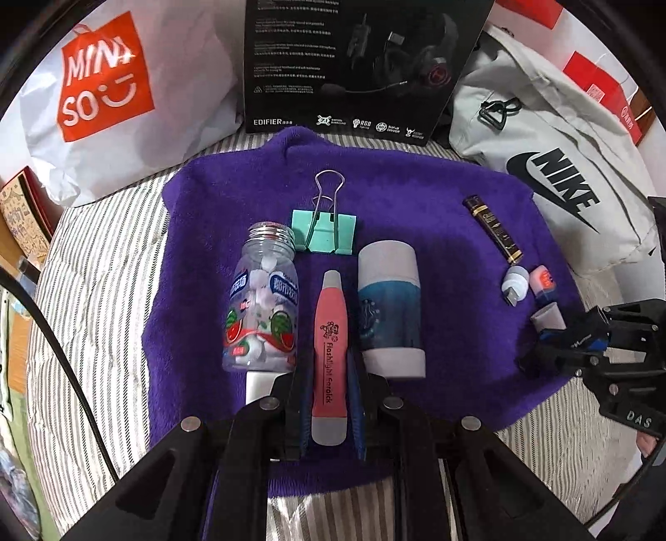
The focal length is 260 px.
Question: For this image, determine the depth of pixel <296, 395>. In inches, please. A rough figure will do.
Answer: 3 inches

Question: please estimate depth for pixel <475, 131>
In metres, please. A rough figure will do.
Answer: 0.22 metres

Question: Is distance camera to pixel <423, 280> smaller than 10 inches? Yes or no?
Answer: yes

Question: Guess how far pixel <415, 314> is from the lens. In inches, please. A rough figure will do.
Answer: 5 inches

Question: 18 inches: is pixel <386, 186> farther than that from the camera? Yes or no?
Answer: no

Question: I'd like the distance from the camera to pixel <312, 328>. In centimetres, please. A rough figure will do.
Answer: 15 centimetres

